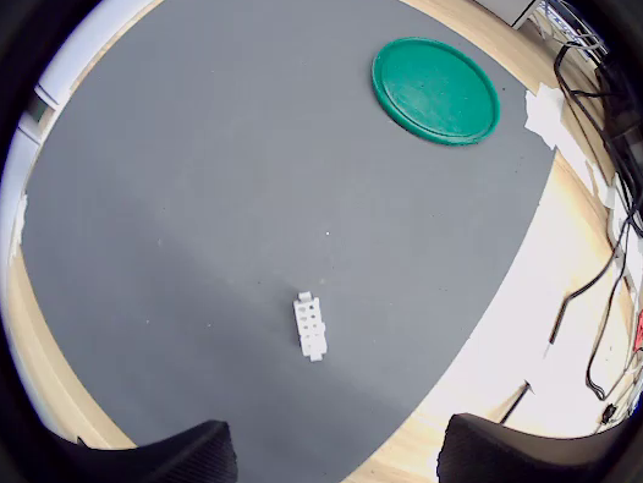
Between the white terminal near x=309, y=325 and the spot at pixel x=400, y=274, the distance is 5 cm.
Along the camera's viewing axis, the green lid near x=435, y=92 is 18 cm out.
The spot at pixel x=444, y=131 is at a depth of 18 cm.
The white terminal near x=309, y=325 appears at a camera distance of 14 cm.
